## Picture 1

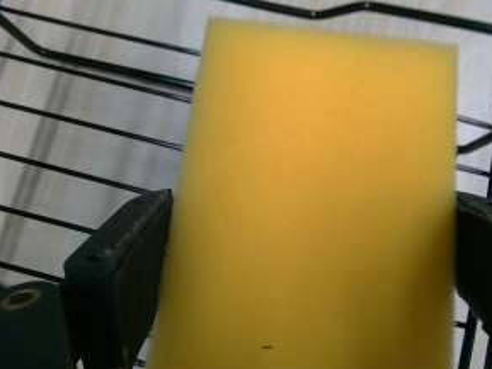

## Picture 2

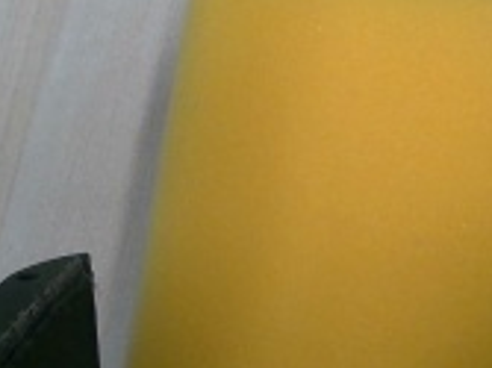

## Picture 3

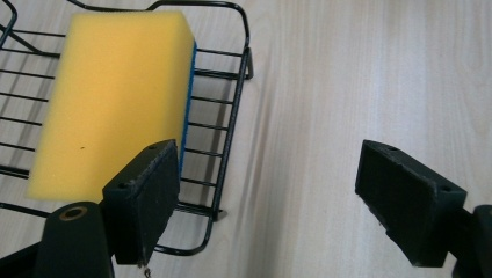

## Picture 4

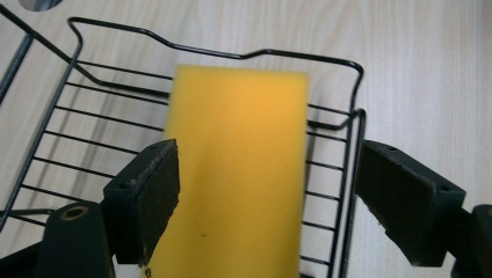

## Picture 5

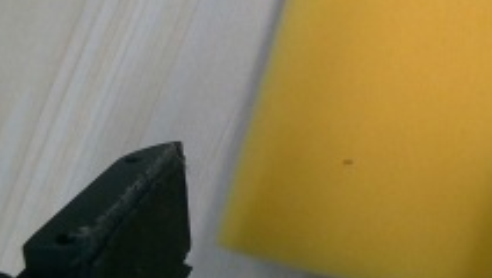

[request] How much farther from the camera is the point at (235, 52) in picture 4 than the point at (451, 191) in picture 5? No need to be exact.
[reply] 10 centimeters
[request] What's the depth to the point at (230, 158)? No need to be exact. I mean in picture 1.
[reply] Approximately 10 centimeters
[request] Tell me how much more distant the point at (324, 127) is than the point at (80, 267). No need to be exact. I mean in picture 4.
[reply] Approximately 14 centimeters
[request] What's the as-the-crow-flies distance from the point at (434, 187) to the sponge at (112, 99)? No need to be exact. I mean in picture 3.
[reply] Approximately 14 centimeters
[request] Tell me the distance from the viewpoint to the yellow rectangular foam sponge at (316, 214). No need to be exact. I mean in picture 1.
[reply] Approximately 9 centimeters
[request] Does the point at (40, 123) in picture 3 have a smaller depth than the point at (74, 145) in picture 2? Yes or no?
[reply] No
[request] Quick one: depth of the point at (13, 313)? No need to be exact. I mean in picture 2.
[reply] Approximately 8 centimeters
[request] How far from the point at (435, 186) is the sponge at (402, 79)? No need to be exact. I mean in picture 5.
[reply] Approximately 3 centimeters
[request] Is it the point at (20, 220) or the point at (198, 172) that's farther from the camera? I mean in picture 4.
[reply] The point at (20, 220)
